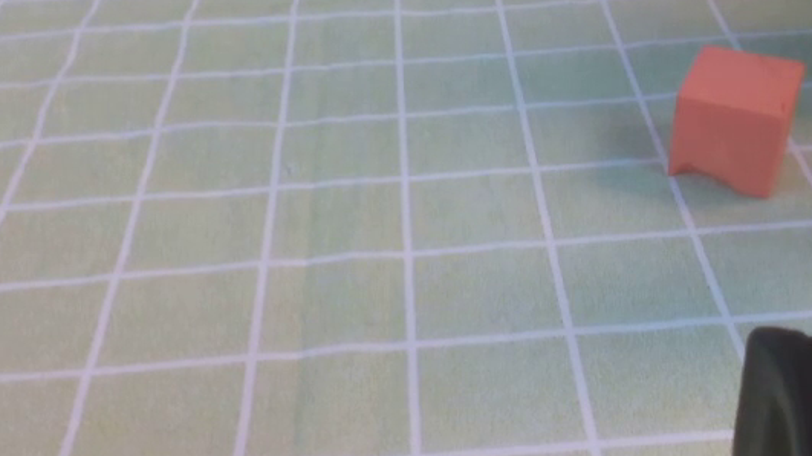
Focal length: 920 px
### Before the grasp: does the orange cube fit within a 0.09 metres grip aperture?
yes

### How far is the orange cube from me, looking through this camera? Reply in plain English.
The z-distance from the camera to the orange cube is 0.305 metres.

